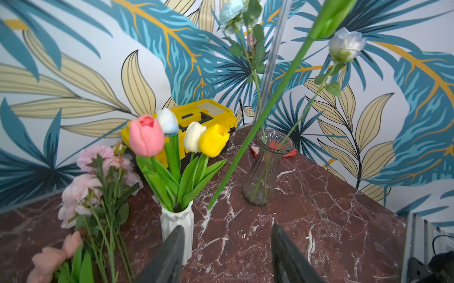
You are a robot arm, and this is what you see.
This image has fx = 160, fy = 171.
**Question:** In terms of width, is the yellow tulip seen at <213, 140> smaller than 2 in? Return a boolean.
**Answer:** True

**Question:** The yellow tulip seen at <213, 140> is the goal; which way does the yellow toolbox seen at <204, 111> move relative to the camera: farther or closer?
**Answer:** closer

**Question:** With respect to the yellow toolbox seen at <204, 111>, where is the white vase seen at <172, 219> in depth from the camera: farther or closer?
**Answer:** closer

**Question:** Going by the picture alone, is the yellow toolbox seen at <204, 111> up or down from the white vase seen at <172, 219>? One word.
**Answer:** up

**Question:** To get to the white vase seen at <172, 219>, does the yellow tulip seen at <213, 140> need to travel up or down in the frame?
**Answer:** down

